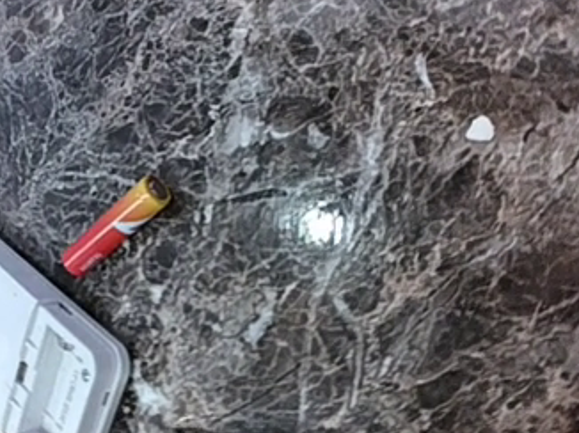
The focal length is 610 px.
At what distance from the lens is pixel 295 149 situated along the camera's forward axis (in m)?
0.151

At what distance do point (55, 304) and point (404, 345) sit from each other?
0.114 metres

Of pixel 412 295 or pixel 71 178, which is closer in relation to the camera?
pixel 412 295

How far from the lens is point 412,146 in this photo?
0.441 ft

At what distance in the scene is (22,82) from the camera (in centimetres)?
22.7

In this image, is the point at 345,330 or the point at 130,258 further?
the point at 130,258

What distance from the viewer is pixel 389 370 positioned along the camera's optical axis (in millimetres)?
131

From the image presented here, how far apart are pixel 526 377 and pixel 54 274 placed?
15.6 cm

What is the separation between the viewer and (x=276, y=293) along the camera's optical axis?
14.9 centimetres

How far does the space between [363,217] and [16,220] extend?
144mm

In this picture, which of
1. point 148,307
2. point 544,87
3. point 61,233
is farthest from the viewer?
point 61,233

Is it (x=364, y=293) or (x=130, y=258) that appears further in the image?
(x=130, y=258)

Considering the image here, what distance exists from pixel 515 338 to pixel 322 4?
9.4 centimetres

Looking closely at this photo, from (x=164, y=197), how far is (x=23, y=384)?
3.19 inches

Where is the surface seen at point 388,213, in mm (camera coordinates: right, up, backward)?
(22, 1, -136)

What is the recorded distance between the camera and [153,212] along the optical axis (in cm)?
16.8

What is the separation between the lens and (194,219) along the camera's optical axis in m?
0.167

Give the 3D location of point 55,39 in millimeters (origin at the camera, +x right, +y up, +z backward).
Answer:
(-87, 70, -216)

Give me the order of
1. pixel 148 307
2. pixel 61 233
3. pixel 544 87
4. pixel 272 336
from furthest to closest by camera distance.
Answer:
pixel 61 233, pixel 148 307, pixel 272 336, pixel 544 87

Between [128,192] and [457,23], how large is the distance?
0.325 ft

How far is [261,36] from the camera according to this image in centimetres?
16.1

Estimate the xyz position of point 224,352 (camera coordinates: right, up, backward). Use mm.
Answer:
(-17, -35, -156)

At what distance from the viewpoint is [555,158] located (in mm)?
117
